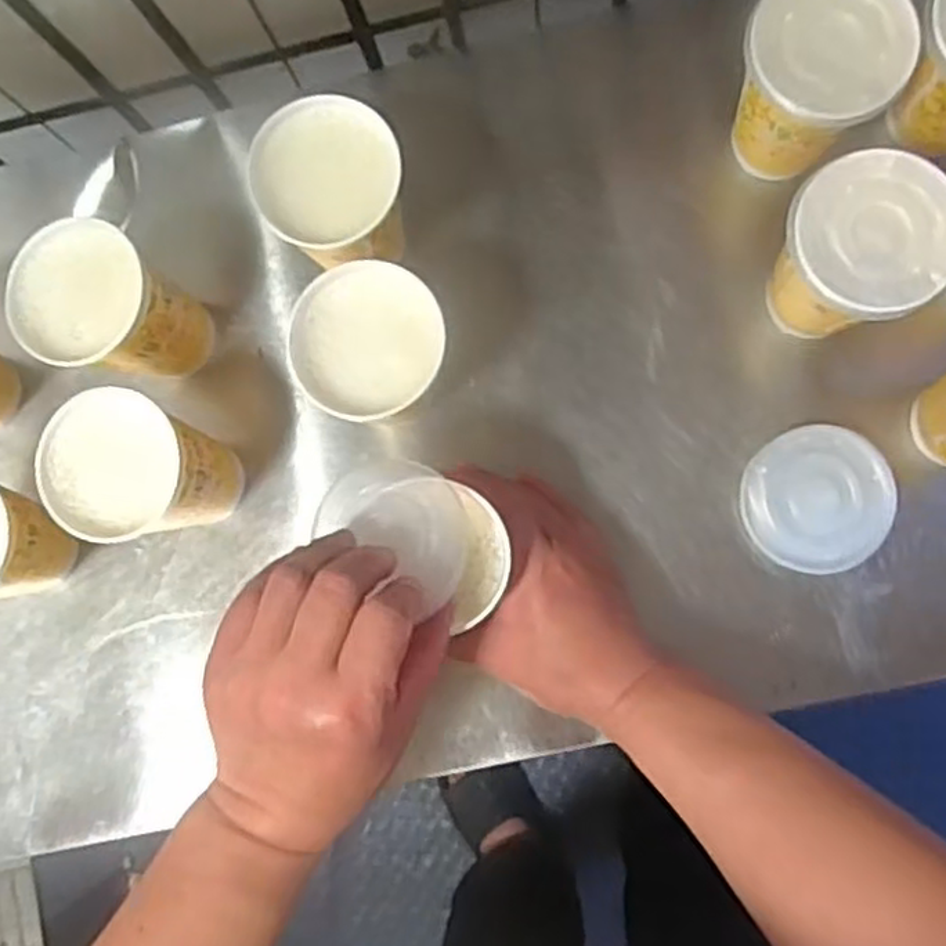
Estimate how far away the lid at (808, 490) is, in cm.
51.4
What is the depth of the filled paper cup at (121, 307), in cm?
52.0
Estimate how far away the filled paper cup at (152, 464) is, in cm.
50.7
